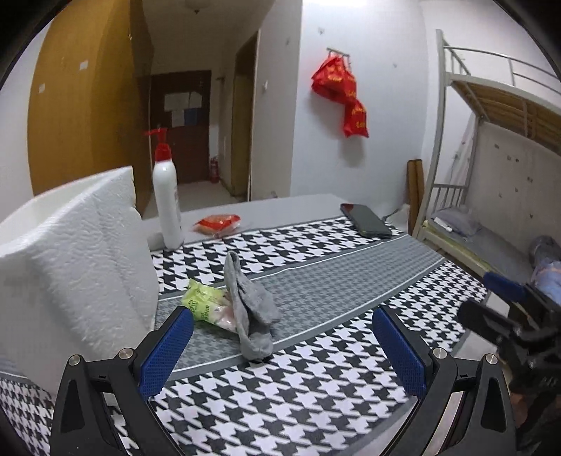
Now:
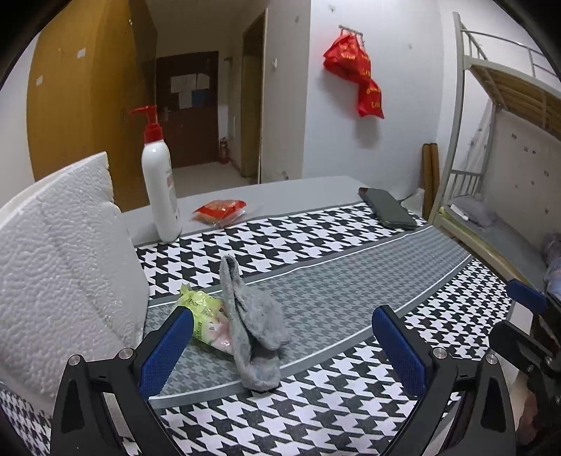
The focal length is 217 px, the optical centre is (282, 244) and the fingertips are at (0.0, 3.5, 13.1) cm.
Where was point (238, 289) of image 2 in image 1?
[239, 277]
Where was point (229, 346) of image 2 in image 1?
[231, 323]
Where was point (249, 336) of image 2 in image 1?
[247, 312]
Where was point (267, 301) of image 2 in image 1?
[261, 290]
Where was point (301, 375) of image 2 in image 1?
[289, 349]
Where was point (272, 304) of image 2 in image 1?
[265, 292]
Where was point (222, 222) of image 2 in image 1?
[220, 233]
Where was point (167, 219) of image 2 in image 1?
[173, 229]
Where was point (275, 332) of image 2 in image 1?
[268, 313]
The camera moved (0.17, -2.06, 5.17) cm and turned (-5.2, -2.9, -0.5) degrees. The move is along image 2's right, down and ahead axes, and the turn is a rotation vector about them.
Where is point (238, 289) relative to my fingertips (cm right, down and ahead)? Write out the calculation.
In image 1: (239, 277)
Lens distortion: small
Without the rotation = (239, 277) rotated by (5.2, 2.9, 0.5) degrees = (250, 257)
Parallax in y = 257 - 289 = -32 px
Pixels from centre = 257 - 244 = 13 px
Depth = (focal length · move down - pixels from centre · move ahead) / parallax = (217 · (-2.06) - 13 · 5.17) / (-32) = (-447.02 - 67.21) / (-32) = -514.23 / (-32) = 16.1 cm
Right of the camera = (x - centre x) · depth / focal length = (238 - 282) · 16.1 / 217 = -3.3 cm
Down from the camera = (y - centre y) · depth / focal length = (289 - 244) · 16.1 / 217 = 3.3 cm
Offset = (right, down, depth) - fingertips = (-3.3, 3.3, 16.1) - (0.0, 3.5, 13.1) = (-3.3, -0.2, 3.0) cm
Between the fingers? no
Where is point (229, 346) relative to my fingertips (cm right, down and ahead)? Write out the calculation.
In image 1: (231, 323)
Lens distortion: noticeable, but triangulation still works here
Without the rotation = (231, 323) rotated by (5.2, 2.9, 0.5) degrees = (243, 300)
Parallax in y = 300 - 346 = -46 px
Pixels from centre = 300 - 244 = 56 px
Depth = (focal length · move down - pixels from centre · move ahead) / parallax = (217 · (-2.06) - 56 · 5.17) / (-46) = (-447.02 - 289.52) / (-46) = -736.54 / (-46) = 16.0 cm
Right of the camera ≈ -4.4 cm
Down from the camera ≈ 8.4 cm
Offset = (right, down, depth) - fingertips = (-4.4, 8.4, 16.0) - (0.0, 3.5, 13.1) = (-4.4, 4.9, 2.9) cm
Between the fingers? no
